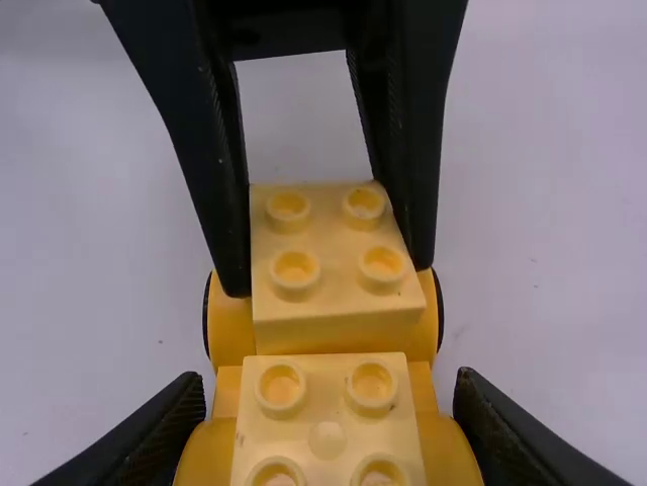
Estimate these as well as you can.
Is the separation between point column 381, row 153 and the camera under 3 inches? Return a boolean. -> false
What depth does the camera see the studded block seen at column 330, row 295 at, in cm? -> Approximately 8 centimeters.
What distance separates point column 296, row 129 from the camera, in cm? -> 20 centimeters from the camera.
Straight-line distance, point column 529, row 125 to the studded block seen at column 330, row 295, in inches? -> About 7 inches.
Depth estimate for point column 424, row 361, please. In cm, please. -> About 10 centimeters.
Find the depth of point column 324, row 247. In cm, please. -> Somewhere near 9 centimeters.
